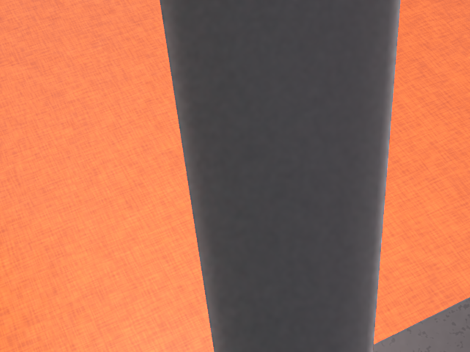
The 3D distance between the spot at 30,174 and the spot at 194,242 comes to 1.4 feet.
The camera is separated from the spot at 363,160 by 0.9 feet.
From the lens, the spot at 277,28 is about 0.8 feet away.
The spot at 30,174 appears at a camera distance of 6.0 feet.
The Euclidean distance from the spot at 297,295 to the spot at 363,160 measures 0.2 feet.
Depth comparison of the spot at 297,295 and the spot at 194,242: the farther is the spot at 194,242.
Along the camera's viewing axis, the spot at 110,280 is 5.4 feet out.
